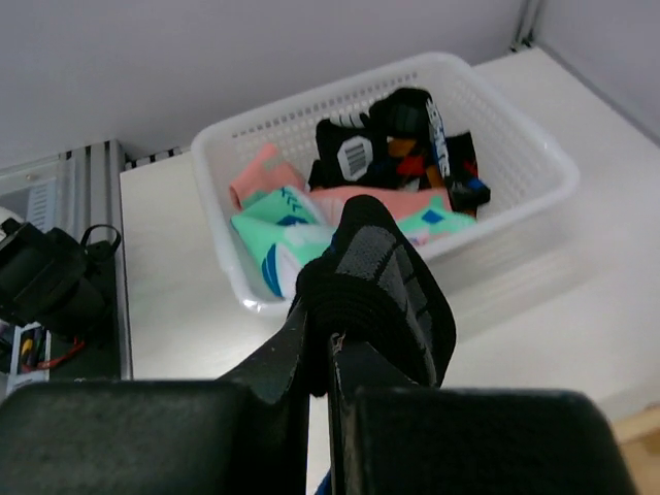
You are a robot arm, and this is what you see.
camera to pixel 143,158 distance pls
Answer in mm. 679 millimeters
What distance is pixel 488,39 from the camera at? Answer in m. 0.711 meters
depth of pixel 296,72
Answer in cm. 64.6 centimeters
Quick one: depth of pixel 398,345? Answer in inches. 4.6 inches
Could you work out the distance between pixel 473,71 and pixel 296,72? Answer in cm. 28.9 centimeters
